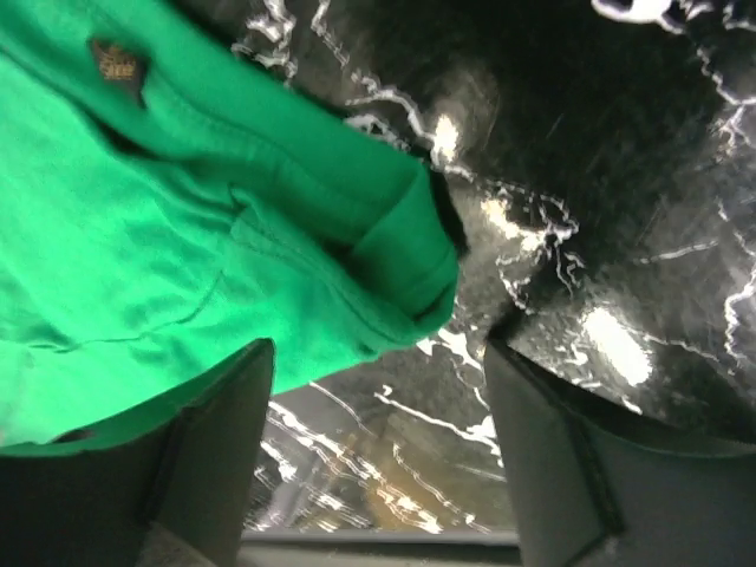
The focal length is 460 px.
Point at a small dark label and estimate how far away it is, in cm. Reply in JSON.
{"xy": [122, 67], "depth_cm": 11.2}
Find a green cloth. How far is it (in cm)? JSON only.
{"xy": [258, 219], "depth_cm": 12.7}
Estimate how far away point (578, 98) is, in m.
0.091
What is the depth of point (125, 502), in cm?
6.1
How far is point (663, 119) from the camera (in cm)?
8.8
